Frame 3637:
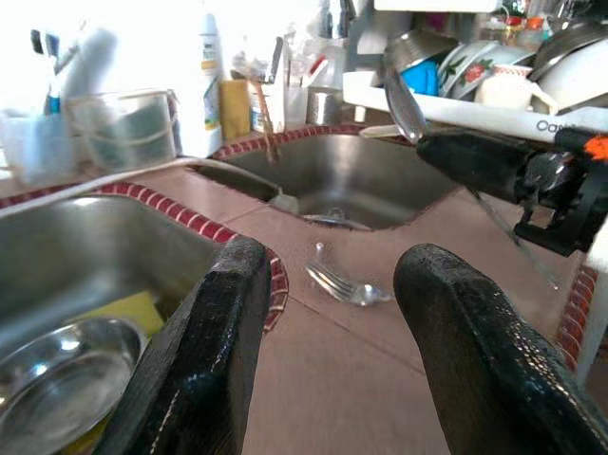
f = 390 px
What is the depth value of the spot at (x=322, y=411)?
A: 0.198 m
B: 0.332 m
A
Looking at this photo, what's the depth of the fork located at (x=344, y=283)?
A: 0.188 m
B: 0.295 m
B
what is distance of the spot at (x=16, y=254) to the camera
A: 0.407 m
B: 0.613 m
A
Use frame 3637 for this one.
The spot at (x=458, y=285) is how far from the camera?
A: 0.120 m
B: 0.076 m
B
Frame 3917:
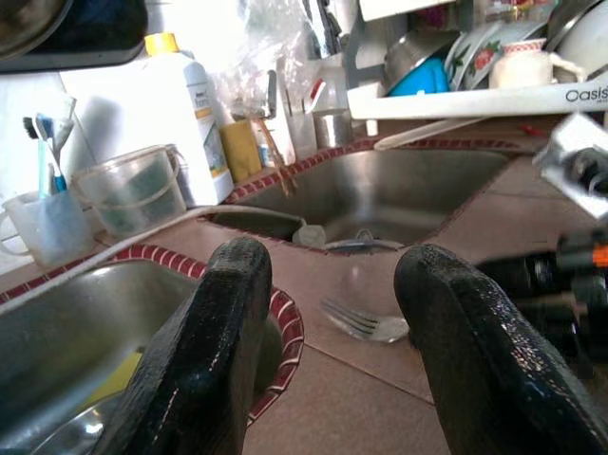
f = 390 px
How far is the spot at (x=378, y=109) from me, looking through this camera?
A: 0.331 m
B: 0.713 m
B
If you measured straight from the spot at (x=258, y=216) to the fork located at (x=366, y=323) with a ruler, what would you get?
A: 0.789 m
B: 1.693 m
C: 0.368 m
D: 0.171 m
C
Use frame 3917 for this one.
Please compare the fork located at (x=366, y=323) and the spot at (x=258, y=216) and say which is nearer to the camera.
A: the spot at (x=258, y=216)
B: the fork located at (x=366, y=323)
B
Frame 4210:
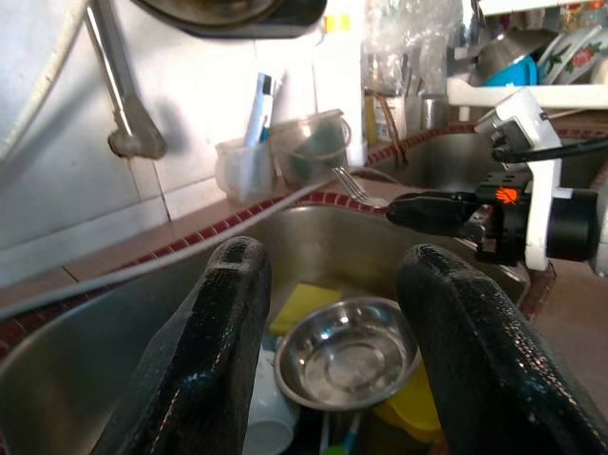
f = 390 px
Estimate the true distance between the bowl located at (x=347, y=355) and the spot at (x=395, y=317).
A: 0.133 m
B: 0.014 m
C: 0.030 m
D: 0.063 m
D
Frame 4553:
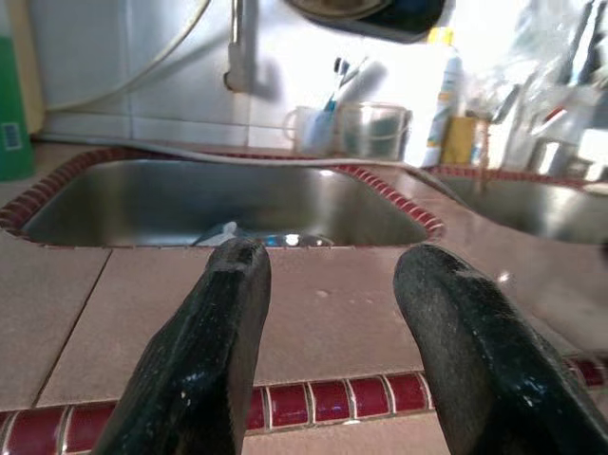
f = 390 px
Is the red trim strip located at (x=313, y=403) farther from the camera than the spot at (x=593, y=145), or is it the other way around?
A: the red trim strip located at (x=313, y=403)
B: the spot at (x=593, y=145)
B
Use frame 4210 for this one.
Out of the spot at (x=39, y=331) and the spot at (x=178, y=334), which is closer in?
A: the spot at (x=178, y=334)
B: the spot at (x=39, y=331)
A
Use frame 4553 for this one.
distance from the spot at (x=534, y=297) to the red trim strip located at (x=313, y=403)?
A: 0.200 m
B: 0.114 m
A
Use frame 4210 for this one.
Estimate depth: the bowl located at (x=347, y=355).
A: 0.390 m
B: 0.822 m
A
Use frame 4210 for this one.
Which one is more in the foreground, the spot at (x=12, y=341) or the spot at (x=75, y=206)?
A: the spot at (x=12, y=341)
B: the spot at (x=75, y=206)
A
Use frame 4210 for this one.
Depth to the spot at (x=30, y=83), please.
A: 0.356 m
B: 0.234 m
A
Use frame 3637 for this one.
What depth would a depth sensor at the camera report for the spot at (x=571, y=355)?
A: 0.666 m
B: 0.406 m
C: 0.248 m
C
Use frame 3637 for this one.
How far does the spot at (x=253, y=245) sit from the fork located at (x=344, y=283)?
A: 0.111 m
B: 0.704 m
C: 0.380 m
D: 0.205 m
D
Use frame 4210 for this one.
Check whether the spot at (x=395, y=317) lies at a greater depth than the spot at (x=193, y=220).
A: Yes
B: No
B
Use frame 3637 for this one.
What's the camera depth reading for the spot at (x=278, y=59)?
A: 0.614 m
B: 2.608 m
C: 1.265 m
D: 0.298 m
A
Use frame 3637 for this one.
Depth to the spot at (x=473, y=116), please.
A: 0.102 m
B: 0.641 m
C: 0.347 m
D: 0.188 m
B
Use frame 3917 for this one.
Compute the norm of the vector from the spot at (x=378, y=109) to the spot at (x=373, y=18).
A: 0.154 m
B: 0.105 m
A
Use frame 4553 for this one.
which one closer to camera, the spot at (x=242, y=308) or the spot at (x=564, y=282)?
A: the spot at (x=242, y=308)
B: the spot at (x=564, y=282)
A
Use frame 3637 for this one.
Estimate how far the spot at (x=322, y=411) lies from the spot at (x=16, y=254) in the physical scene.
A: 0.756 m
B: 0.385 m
B
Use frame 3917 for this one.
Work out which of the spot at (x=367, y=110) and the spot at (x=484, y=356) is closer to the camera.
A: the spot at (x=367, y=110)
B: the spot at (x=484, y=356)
B
